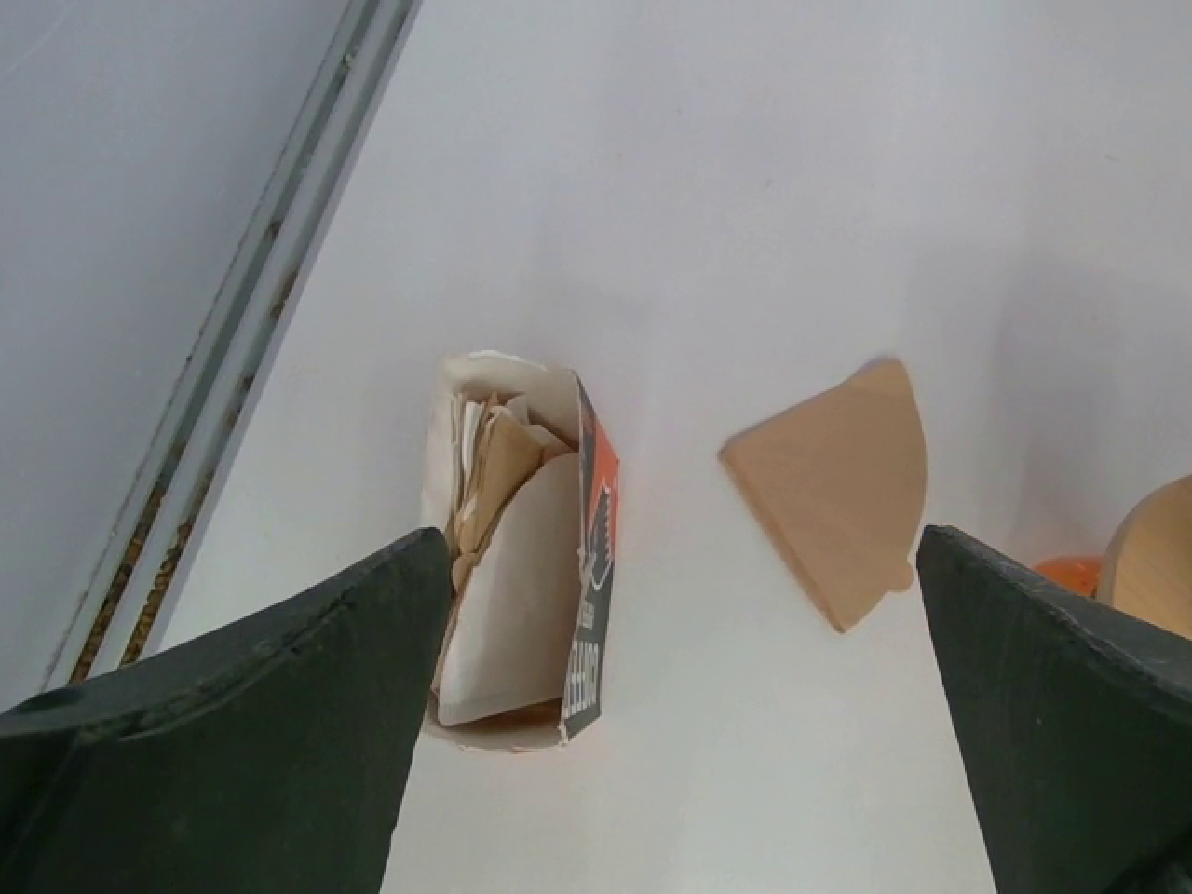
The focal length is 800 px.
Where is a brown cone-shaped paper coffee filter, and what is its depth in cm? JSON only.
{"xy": [824, 464], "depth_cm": 43.3}
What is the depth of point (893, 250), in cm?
47.4
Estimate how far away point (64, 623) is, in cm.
42.8
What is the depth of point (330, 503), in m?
0.41
